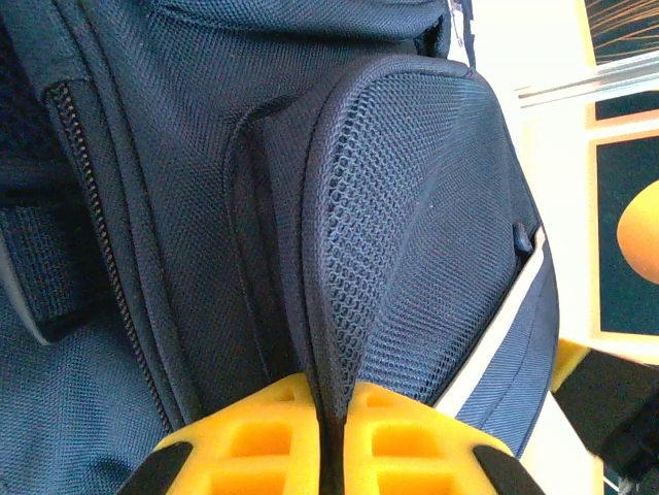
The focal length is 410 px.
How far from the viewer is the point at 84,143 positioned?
0.08 meters

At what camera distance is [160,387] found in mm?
91

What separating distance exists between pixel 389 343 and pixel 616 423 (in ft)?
0.62

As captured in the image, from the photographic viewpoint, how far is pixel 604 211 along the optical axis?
25.93 inches

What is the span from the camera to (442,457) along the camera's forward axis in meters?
0.06

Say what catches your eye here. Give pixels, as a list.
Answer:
- mesh side pocket (432, 227)

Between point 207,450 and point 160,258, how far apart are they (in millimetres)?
41

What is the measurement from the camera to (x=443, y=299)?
0.428 feet

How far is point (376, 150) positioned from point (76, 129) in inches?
2.42

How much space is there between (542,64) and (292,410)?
2.495ft

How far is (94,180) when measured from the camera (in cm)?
8.0

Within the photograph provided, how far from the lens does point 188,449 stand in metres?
0.06

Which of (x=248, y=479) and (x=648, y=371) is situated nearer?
(x=248, y=479)

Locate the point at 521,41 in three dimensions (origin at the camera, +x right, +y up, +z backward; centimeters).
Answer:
(29.0, 31.1, -60.3)

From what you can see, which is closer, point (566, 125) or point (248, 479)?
point (248, 479)

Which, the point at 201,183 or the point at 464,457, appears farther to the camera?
the point at 201,183

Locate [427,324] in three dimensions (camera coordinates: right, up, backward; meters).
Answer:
(0.030, -0.022, -0.121)

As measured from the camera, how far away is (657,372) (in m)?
0.21
